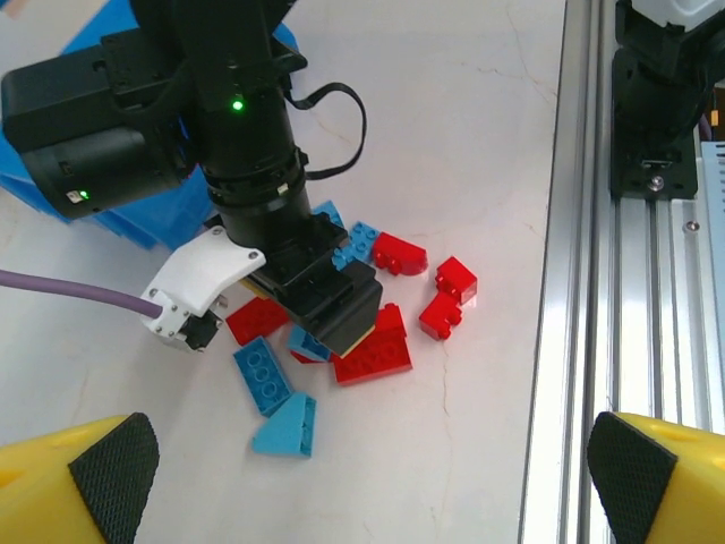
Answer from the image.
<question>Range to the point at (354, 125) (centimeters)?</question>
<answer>53.1 centimeters</answer>
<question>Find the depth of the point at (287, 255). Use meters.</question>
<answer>0.267 meters</answer>
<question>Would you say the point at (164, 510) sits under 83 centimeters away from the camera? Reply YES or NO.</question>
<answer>YES</answer>
